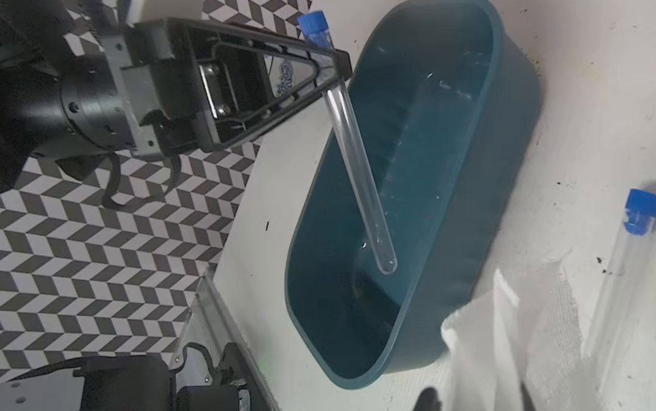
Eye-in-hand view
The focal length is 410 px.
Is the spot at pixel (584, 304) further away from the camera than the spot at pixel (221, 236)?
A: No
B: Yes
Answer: A
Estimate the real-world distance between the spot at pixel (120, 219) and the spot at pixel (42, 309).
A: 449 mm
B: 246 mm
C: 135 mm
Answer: C
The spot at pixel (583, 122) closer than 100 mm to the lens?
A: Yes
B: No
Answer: B
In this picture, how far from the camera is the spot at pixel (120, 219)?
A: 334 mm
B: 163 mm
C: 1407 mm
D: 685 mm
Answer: D
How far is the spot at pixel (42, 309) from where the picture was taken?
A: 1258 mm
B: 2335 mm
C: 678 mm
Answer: C
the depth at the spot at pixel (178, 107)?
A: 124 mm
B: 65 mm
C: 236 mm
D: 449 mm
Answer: C
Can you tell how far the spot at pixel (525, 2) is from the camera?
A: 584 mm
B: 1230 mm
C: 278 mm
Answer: C
